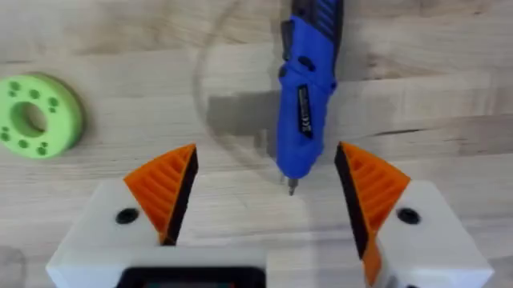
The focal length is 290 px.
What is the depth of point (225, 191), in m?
0.344
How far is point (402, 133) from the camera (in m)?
0.319
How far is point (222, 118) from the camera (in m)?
0.316
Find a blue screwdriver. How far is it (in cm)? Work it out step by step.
Location: (313, 28)
Opposite edges: (280, 95), (328, 98)
Span in pixels = √((328 - 280)² + (98 - 95)²) = 48 px
Actual span ≈ 4.5 cm
Depth = focal length × actual span / span in pixels = 290 × 4.5 / 48 = 27.2 cm
